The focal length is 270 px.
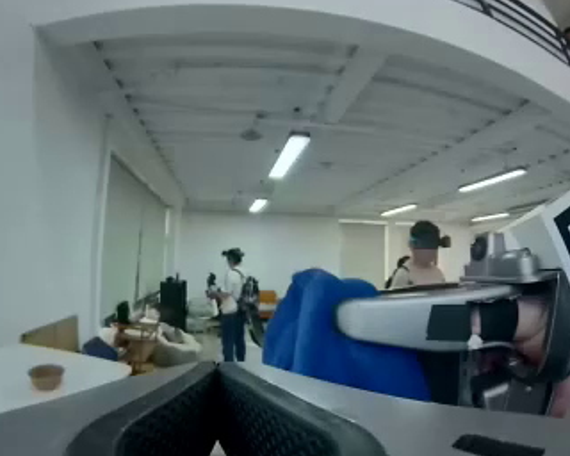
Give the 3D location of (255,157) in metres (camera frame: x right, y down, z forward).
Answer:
(-0.386, -0.987, 3.695)

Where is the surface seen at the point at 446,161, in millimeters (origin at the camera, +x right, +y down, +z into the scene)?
(2307, -919, 3692)

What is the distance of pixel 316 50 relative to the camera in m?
1.729

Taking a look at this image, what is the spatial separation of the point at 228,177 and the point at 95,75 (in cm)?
310.6

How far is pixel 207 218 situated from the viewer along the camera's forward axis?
17.754ft

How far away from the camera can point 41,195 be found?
1.115m

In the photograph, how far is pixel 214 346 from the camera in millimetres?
4050

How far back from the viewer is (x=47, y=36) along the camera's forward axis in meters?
0.911

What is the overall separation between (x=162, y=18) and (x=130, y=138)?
168.5 cm

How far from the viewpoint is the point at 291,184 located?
490.0 centimetres

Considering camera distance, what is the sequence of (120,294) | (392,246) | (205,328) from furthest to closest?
(392,246) → (205,328) → (120,294)

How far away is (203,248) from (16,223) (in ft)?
14.668

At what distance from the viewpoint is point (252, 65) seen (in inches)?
72.68

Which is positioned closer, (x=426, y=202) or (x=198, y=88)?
(x=198, y=88)

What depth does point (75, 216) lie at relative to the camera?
151.7cm

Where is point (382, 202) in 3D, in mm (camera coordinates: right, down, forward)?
(2070, -541, 5815)

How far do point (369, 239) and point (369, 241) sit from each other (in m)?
0.041

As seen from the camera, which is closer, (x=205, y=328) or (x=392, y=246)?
(x=205, y=328)

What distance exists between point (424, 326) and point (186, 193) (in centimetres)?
562.4

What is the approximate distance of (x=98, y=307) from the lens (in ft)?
5.849

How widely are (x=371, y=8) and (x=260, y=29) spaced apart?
58.7 cm

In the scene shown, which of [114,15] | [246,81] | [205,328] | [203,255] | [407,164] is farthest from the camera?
[203,255]

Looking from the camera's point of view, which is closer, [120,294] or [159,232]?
[120,294]
